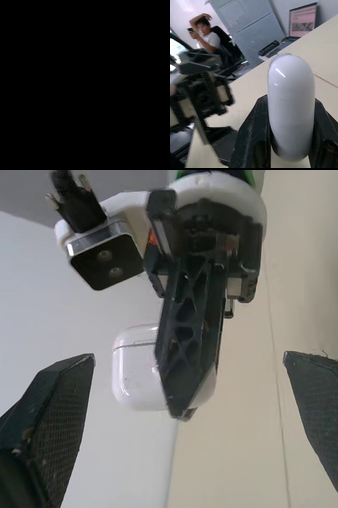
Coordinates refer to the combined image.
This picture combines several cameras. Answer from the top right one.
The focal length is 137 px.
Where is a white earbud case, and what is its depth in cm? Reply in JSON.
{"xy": [291, 104], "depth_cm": 5.8}
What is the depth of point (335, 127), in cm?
6.2
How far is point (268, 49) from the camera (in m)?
1.104
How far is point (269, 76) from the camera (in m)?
0.064
